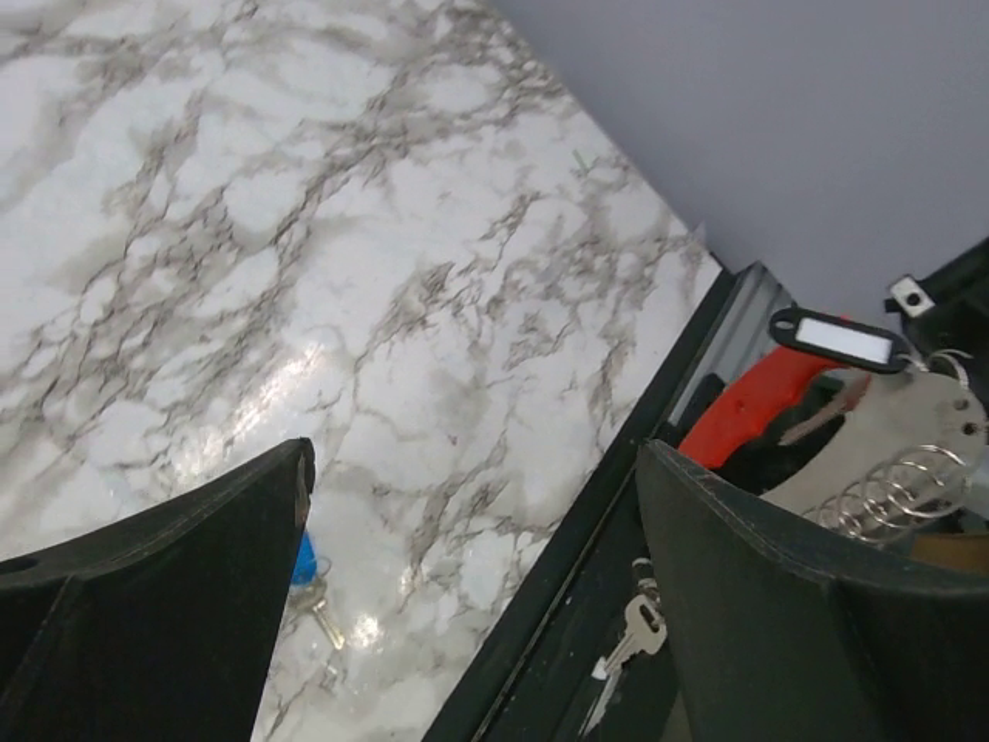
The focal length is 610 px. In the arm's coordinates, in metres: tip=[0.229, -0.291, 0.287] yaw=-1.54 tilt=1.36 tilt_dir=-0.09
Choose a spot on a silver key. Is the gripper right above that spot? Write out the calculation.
Silver key: at (311, 599)
Going straight down, the gripper lands at: (271, 580)
Offset right in the image ≈ 0.026 m
Offset up in the image ≈ -0.009 m
Image right, in the arm's axes = (cos(yaw), sin(yaw)) = (cos(-1.54), sin(-1.54)) = (0.031, -1.000)
Image up, in the arm's axes = (-sin(yaw), cos(yaw)) = (1.000, 0.031)
Move = offset right × image right + offset up × image up = 0.026 × (0.031, -1.000) + (-0.009) × (1.000, 0.031) = (-0.008, -0.026) m
New position = tip + move = (0.229, -0.291) + (-0.008, -0.026) = (0.221, -0.317) m
Length of the move = √((-0.008)² + (-0.026)²) = 0.027 m
Lined up (within 0.02 m)? 0.027 ≥ 0.02, so no
